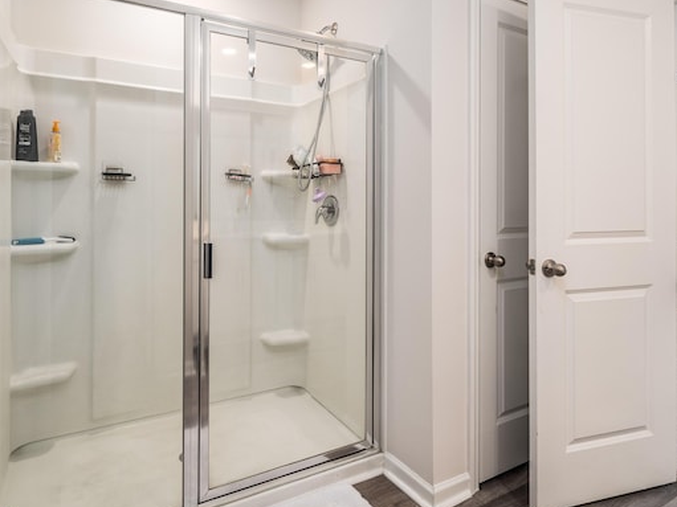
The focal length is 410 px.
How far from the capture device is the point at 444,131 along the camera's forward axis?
168 centimetres

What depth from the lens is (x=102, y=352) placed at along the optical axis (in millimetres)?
1892

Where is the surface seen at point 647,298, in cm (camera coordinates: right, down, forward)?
(129, 19, 179)

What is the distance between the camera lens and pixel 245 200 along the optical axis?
1.87 meters

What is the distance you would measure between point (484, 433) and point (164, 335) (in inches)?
58.4

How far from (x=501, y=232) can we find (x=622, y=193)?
0.47 meters

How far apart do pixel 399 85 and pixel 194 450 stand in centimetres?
174

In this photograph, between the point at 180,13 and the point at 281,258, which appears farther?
the point at 281,258

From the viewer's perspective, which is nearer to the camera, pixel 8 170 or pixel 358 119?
pixel 8 170

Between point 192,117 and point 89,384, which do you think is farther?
point 89,384

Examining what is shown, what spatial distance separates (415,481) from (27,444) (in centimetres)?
168

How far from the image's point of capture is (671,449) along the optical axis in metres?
1.83

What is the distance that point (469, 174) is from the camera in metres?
1.74

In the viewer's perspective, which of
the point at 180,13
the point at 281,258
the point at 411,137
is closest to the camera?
the point at 180,13

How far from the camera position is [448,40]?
1682mm

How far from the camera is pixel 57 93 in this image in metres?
1.80

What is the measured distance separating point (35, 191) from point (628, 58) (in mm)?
2570

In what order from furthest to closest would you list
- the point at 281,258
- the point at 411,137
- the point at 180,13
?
the point at 281,258 → the point at 411,137 → the point at 180,13

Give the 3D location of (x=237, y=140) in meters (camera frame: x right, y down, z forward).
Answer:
(-0.46, -0.51, 1.84)

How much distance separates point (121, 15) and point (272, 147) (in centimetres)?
80

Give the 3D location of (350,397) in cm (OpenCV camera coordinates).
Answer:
(6, 74, 209)

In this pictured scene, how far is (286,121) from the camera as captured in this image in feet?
6.77

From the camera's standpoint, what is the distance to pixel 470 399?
1.78 metres
